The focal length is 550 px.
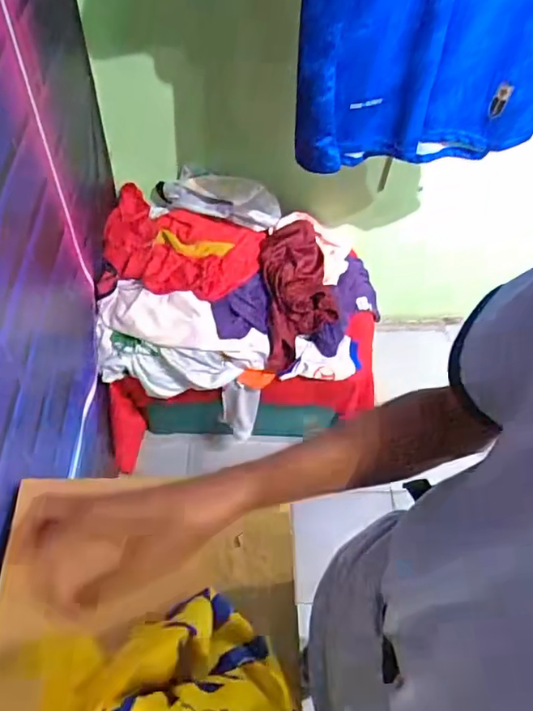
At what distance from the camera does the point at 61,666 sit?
0.646 meters

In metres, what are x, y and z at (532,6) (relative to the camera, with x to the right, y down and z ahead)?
(0.417, -0.547, 0.865)

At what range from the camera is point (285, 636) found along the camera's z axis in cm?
74.2

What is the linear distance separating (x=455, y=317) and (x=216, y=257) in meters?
1.109

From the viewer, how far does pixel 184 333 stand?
1.239 m

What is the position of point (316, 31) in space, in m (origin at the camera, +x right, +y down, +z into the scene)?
(0.071, -0.460, 0.782)

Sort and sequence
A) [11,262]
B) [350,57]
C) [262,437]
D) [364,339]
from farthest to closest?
[262,437] → [364,339] → [11,262] → [350,57]

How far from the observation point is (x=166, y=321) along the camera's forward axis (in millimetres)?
1237

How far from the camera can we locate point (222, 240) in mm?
1308

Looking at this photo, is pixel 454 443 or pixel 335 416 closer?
pixel 454 443

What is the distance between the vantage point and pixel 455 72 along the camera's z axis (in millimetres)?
938

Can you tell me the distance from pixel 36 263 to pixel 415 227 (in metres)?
1.114

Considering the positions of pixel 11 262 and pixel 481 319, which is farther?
pixel 11 262

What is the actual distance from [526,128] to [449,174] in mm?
556

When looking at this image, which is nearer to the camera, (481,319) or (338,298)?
(481,319)

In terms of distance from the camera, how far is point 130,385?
1.359 meters

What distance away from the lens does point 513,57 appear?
917mm

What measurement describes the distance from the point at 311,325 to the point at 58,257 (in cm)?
59.8

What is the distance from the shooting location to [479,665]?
33.1 cm

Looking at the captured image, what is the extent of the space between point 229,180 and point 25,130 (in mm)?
525

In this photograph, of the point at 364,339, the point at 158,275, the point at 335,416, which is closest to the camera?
the point at 158,275

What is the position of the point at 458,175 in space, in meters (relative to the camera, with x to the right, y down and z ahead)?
(0.562, -0.527, 1.612)

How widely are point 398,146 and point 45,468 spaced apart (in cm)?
106.5
